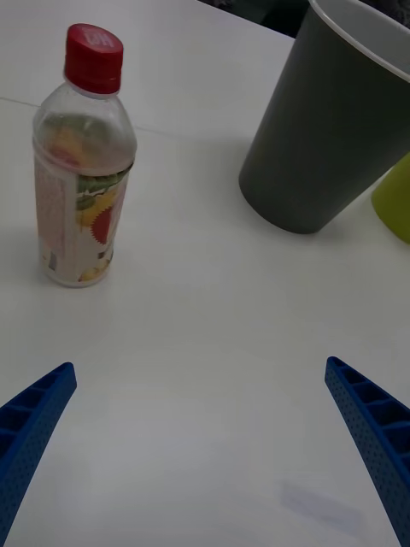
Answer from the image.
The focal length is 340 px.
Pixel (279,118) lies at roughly 40 cm from the camera.
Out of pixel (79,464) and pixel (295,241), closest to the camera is pixel (79,464).
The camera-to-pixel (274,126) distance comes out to 41 cm.
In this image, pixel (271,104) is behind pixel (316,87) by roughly 8 cm.
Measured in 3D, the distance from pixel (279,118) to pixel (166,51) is 41 cm.
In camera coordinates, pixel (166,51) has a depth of 67 cm.
